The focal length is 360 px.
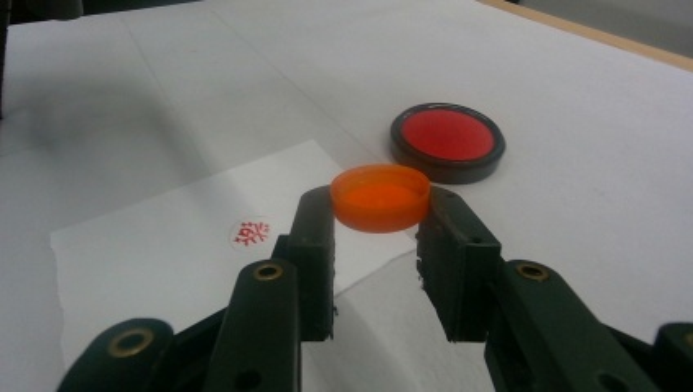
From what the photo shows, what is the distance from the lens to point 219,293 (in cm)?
15.3

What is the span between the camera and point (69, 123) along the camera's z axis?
24.4 cm

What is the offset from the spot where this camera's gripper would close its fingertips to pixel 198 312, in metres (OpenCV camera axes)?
(-0.070, 0.042, 0.034)

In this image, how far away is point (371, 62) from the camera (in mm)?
313

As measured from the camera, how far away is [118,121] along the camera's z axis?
24.6 cm

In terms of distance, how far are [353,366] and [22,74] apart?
355 mm

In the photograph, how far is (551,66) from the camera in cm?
31.1

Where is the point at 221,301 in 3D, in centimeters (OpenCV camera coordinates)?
(-5.3, 4.5, 15.0)

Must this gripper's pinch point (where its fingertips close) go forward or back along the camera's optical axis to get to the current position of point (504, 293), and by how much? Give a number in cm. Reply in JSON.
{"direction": "back", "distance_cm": 4.5}

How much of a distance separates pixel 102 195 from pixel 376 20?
321 mm

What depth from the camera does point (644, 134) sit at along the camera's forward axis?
0.780 ft

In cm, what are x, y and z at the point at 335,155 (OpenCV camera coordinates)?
(-0.6, -2.4, 22.0)

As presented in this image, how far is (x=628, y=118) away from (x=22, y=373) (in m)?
0.363

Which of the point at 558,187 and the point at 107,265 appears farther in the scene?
the point at 558,187

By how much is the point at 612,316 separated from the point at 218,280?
0.167 m

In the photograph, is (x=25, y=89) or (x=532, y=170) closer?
(x=532, y=170)

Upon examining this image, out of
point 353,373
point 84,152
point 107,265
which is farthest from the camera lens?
point 84,152

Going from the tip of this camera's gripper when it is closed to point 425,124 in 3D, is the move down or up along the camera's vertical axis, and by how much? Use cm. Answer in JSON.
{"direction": "up", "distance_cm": 5.1}

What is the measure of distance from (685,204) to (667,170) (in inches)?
1.18

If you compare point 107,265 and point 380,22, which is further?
point 380,22

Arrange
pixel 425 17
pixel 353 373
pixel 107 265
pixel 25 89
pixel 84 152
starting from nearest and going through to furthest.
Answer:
1. pixel 353 373
2. pixel 107 265
3. pixel 84 152
4. pixel 25 89
5. pixel 425 17

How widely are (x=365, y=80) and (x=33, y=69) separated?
0.280 meters

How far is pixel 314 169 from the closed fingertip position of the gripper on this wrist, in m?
0.105

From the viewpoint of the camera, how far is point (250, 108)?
0.259 meters

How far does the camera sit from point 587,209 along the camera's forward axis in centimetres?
18.8

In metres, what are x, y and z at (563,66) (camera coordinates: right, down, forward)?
(0.191, -0.114, 0.311)

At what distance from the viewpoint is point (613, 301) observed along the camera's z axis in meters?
0.150
